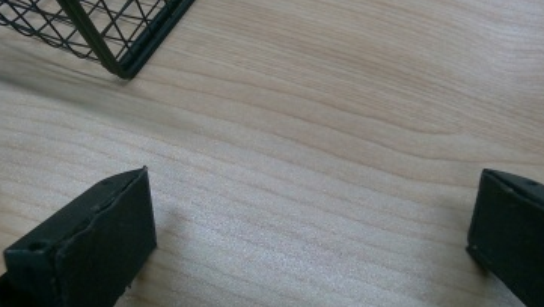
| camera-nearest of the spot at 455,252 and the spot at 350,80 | The spot at 455,252 |
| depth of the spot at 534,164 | 0.105 m |
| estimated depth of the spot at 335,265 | 0.092 m |
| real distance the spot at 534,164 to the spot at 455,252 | 0.043 m |
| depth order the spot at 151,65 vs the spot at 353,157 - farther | The spot at 151,65 |
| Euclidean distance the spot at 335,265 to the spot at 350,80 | 0.068 m |
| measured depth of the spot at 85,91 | 0.123 m |
